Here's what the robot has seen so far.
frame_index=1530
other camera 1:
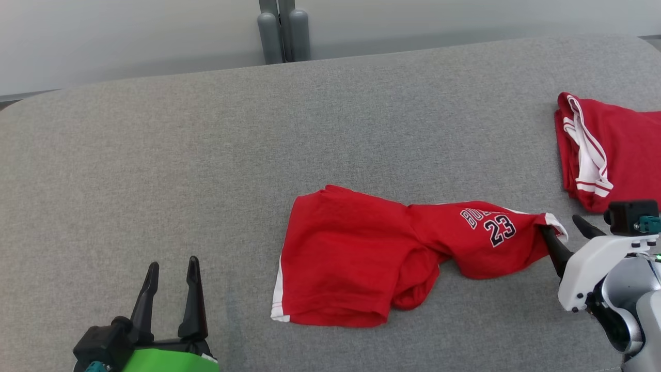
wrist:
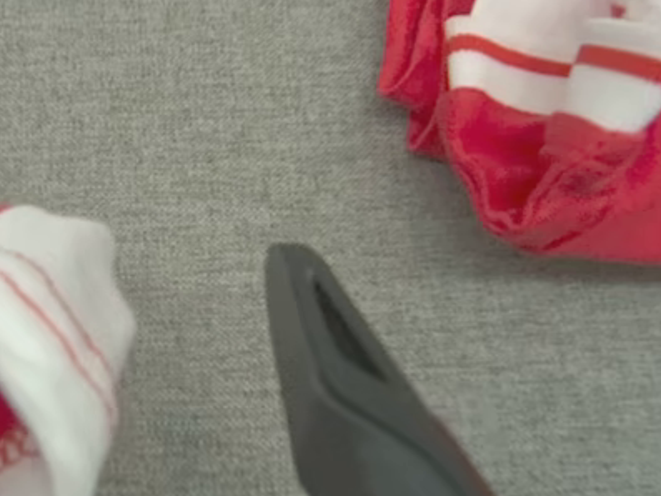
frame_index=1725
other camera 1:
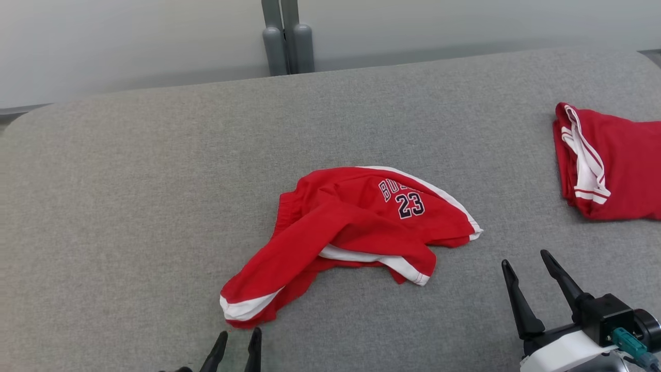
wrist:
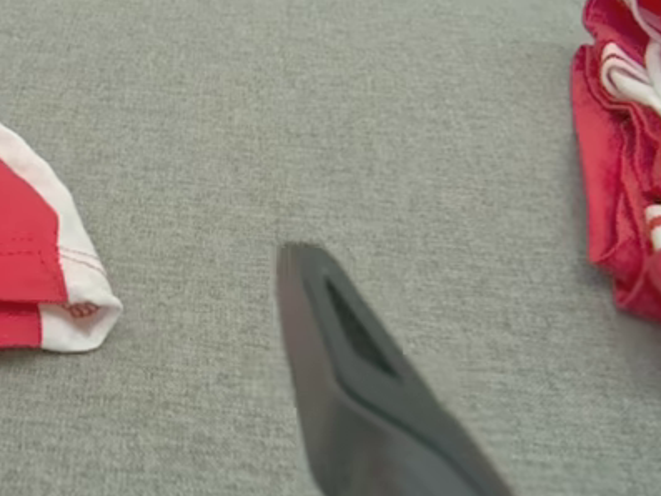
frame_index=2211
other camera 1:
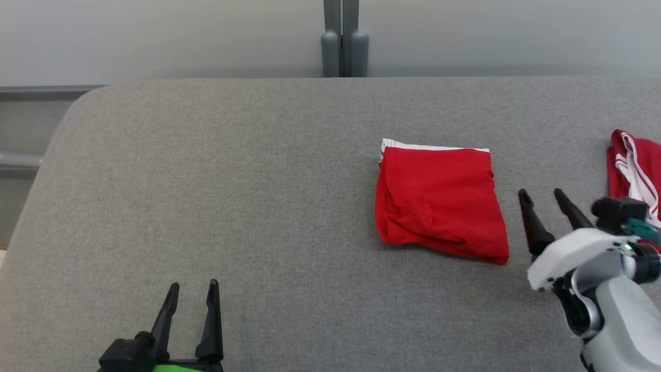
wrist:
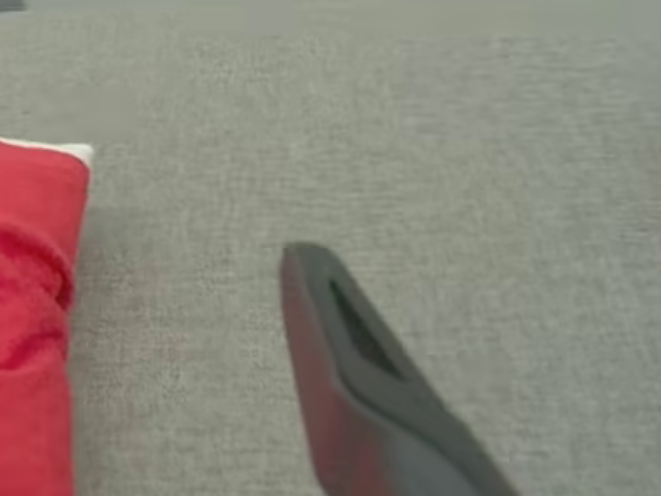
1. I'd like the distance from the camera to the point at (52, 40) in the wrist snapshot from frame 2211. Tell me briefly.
About 32.6 centimeters from the camera.
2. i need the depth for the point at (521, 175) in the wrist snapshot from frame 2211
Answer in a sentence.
It's roughly 26.3 centimeters from the lens.
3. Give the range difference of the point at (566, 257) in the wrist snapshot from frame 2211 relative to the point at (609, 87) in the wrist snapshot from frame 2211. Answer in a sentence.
That's about -5.5 centimeters.
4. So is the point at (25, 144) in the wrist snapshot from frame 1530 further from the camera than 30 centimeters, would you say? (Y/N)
N
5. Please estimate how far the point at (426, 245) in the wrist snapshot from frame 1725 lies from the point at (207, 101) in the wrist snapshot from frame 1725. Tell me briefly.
approx 9.2 centimeters
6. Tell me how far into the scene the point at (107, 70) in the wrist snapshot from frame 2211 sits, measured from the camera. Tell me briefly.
30.5 centimeters, roughly.
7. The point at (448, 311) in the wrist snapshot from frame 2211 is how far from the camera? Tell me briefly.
Roughly 22.6 centimeters from the viewpoint.
